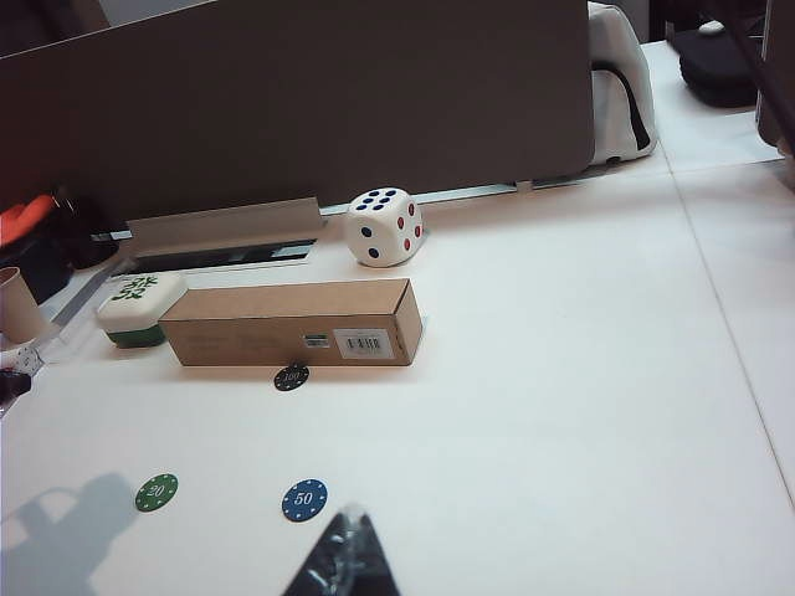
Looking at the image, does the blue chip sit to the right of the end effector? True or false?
false

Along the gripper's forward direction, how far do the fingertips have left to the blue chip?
0.25 m

